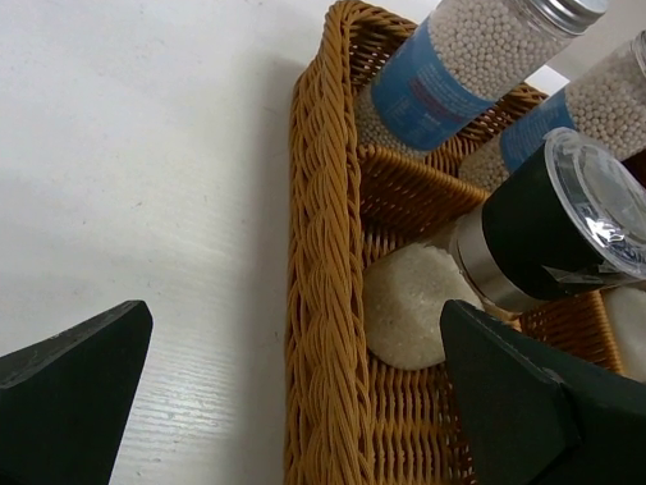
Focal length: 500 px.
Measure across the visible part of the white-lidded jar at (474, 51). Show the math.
True size: about 5.6 cm
Edges: (438, 6), (507, 91)
Apparent size = sqrt((507 - 438)^2 + (91 - 6)^2) = 109 px
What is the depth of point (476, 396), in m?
0.117
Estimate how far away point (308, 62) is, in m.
0.357
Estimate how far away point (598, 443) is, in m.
0.067
